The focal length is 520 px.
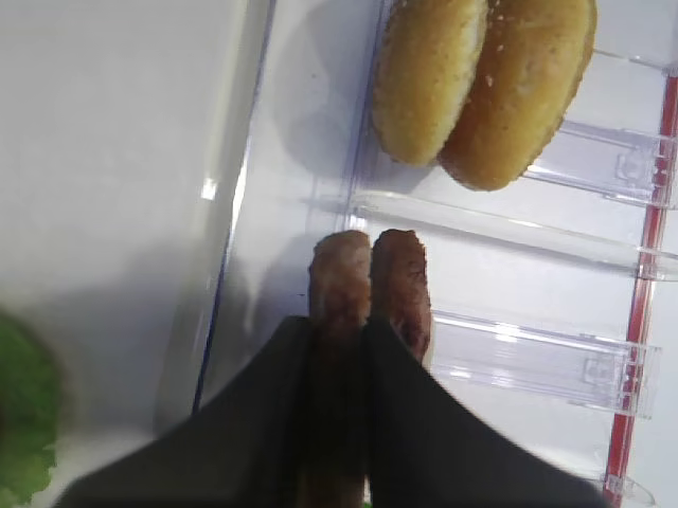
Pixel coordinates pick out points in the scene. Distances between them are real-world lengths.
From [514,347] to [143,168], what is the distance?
0.694 ft

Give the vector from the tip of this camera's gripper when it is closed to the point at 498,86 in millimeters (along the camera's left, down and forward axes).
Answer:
(-57, -80, 66)

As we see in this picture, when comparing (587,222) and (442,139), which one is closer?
(442,139)

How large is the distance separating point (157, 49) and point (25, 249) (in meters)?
0.114

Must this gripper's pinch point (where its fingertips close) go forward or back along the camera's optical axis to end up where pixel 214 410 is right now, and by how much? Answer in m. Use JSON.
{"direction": "back", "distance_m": 0.045}

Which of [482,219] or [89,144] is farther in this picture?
[482,219]

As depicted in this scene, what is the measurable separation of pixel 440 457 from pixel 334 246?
0.063 m

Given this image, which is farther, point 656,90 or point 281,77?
point 656,90

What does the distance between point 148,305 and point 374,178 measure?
12.9 centimetres

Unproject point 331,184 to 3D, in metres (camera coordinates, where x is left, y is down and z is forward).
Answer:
(0.006, -0.028, 0.267)

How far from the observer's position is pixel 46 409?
0.745 feet

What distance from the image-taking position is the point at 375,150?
10.65 inches

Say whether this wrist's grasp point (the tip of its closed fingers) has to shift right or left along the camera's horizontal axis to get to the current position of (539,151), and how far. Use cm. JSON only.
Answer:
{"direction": "right", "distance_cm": 7.4}

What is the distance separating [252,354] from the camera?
0.854 ft

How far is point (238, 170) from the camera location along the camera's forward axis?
26.0cm

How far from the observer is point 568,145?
0.285 m

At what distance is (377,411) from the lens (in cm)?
9.5

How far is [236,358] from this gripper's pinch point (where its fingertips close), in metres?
0.150

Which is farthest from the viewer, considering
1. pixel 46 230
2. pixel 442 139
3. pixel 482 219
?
pixel 482 219

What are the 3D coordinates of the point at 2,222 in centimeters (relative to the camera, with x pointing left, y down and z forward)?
(15.8, -0.7, 24.3)

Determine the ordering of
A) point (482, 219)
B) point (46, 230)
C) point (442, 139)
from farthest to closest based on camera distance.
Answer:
point (482, 219) > point (46, 230) > point (442, 139)

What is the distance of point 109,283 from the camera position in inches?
9.82

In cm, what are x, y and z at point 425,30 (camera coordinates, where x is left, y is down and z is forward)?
(-2.9, -7.1, 17.8)

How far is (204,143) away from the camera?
257 millimetres

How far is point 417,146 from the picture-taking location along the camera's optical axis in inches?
7.81

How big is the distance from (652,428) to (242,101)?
0.282 meters

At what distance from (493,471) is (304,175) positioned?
0.216 meters
